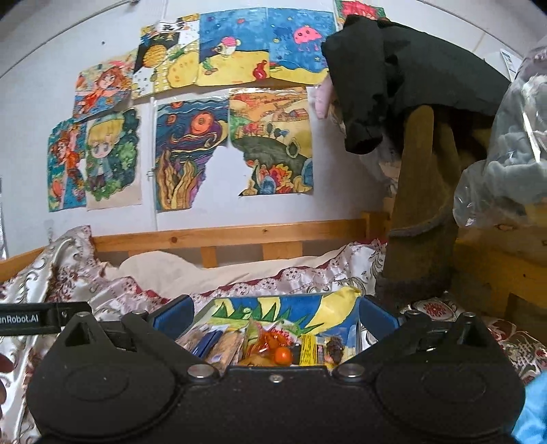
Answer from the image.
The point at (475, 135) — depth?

Approximately 0.330 metres

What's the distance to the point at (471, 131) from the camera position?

Approximately 0.332 metres

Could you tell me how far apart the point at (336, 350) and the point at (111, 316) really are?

Approximately 0.525 metres

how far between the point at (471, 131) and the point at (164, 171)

Approximately 0.852 metres

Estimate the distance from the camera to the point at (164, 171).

Approximately 0.778 metres

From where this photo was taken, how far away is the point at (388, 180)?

Approximately 0.564 metres

